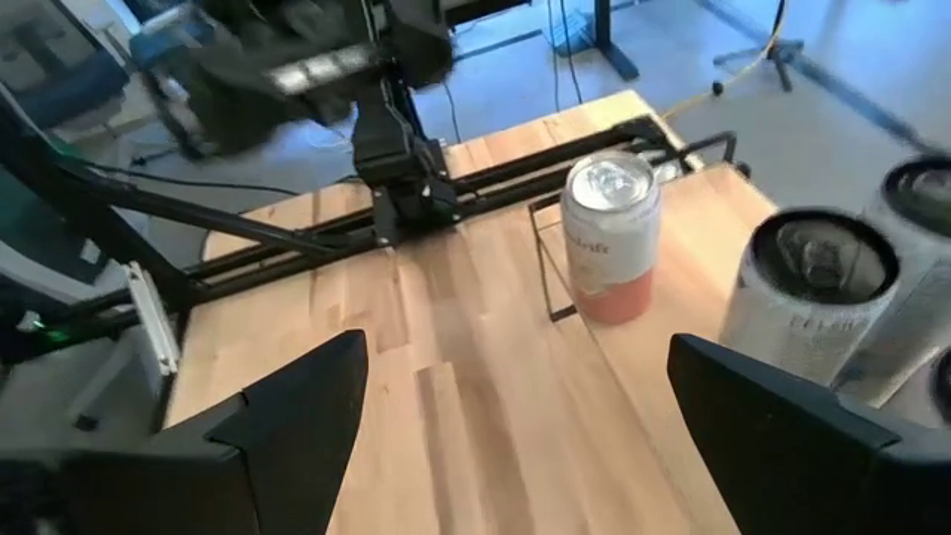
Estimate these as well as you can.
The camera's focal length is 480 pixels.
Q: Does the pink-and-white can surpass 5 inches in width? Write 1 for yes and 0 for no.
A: 0
